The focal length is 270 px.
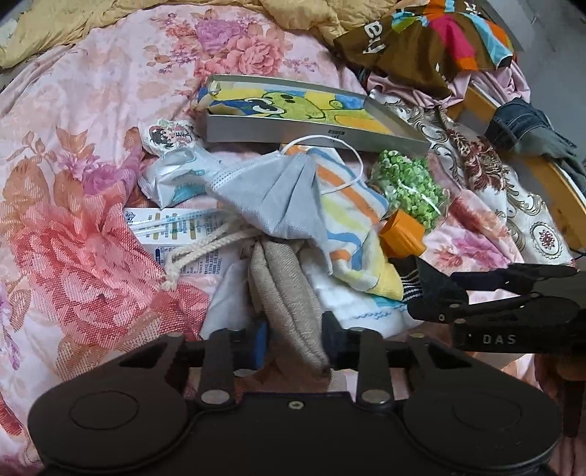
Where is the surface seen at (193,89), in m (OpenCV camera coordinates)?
(-0.176, -0.280, 0.385)

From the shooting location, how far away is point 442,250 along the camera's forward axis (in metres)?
0.365

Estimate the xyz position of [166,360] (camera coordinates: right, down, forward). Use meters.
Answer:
(-0.041, 0.034, 0.075)

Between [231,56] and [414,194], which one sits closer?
[414,194]

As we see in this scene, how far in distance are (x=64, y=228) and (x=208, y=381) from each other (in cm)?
20.3

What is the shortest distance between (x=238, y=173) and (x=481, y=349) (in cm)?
20.0

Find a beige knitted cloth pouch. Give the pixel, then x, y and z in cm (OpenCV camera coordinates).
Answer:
(289,293), at (-0.4, 2.3, 15.2)

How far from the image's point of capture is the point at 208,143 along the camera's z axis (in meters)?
0.332

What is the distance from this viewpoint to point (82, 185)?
20.0 centimetres

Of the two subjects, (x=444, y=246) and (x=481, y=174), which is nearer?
(x=444, y=246)

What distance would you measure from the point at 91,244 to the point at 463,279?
13.17 inches

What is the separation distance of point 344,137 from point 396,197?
0.353 ft

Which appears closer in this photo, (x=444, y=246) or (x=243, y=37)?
(x=444, y=246)

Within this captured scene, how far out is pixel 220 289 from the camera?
0.664 feet

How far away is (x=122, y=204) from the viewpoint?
17.9 cm

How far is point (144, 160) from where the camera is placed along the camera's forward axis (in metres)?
0.272

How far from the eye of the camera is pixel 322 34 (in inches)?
22.04

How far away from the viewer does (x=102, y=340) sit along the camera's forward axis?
0.135 meters
